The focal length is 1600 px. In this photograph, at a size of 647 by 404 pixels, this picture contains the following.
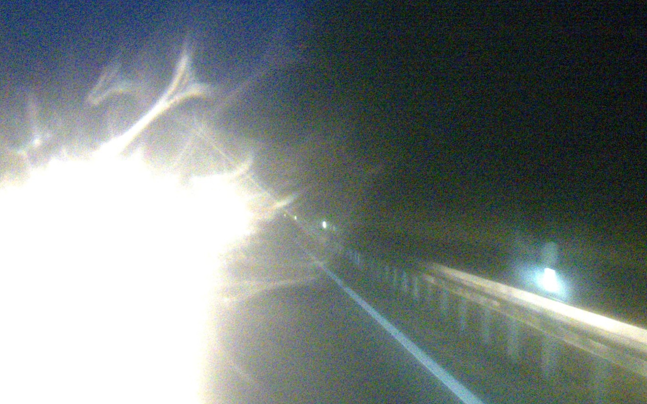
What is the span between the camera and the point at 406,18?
46.4m

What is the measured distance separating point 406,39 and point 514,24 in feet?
31.1

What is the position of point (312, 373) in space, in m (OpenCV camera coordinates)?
(-0.09, 1.54, 14.41)

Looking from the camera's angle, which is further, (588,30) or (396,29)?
(396,29)

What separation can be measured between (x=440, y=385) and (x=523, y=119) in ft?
88.4

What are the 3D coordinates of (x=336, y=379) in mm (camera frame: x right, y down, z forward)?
(116, 1570, 14222)

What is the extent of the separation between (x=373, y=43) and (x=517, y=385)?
3531cm

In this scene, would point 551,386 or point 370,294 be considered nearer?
point 551,386

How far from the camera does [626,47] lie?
107 ft

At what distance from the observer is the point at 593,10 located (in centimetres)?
3223

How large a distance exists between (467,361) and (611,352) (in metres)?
2.42

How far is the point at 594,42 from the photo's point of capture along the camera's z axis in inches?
1254

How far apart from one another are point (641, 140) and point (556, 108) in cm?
1138

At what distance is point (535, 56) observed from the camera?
1543 inches

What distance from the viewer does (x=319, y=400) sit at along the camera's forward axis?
1237 cm

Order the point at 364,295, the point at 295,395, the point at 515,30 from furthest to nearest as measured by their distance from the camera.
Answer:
the point at 515,30 > the point at 364,295 > the point at 295,395

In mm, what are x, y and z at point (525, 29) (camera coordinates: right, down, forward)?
(4935, -4190, 39295)

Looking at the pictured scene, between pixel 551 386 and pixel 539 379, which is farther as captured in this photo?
pixel 539 379

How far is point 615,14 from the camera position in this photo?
3201 centimetres

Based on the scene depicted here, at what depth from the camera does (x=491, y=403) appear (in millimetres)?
12201

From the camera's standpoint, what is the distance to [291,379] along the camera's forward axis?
561 inches

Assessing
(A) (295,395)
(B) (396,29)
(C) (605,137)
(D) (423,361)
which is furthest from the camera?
(B) (396,29)

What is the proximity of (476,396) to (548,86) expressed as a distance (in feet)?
78.4
